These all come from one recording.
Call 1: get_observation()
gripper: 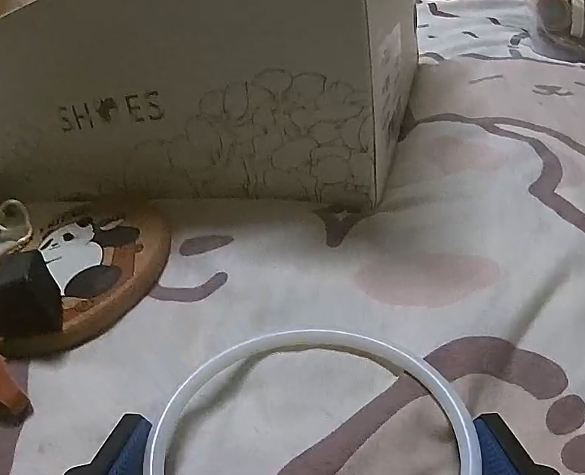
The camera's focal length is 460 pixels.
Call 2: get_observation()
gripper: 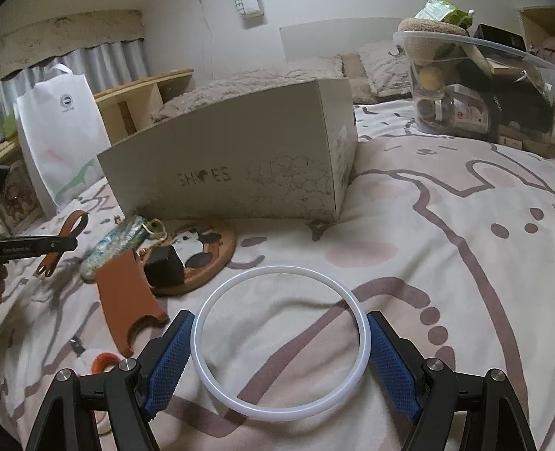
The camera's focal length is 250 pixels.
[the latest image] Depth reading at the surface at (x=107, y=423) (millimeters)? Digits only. 77
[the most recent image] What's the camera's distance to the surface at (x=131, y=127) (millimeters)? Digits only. 1126
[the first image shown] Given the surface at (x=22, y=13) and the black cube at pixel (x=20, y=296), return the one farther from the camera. surface at (x=22, y=13)
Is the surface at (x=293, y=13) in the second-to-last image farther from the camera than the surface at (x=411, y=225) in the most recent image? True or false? False
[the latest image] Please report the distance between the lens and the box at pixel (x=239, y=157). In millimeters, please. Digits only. 199
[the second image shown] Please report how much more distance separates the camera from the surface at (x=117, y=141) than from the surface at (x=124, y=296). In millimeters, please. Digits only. 900
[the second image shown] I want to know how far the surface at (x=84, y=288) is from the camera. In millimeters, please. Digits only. 202
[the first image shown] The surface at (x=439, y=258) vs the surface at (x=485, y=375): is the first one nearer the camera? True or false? False
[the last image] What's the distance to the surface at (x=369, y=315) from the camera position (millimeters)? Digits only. 105
